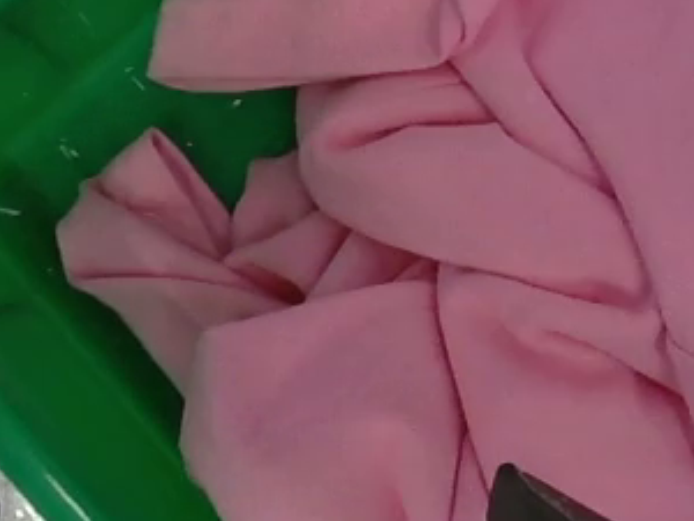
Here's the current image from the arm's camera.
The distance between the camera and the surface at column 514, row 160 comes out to 19.1 centimetres.
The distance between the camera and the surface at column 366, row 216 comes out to 20.2 centimetres.
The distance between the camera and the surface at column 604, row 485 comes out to 19.0 centimetres.
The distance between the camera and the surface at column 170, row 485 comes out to 21.2 centimetres.
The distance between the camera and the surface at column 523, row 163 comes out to 19.0 centimetres.
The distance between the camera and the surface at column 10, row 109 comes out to 21.9 centimetres.
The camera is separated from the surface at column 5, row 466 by 18.0 centimetres.
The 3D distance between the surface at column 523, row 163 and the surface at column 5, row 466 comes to 12.3 centimetres.
